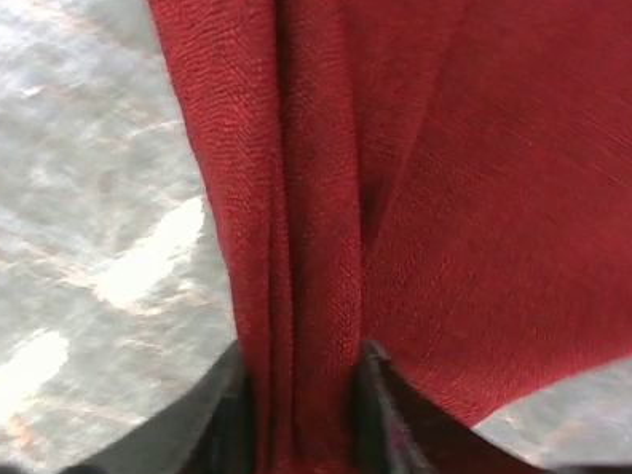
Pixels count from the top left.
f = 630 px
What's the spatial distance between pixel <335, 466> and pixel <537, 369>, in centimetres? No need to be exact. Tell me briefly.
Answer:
About 6 cm apart.
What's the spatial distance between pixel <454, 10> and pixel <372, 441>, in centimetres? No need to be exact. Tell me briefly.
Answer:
About 9 cm apart.
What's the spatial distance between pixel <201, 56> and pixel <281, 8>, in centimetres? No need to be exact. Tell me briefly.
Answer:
About 2 cm apart.
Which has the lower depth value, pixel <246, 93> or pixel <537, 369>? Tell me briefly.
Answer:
The closer one is pixel <246, 93>.
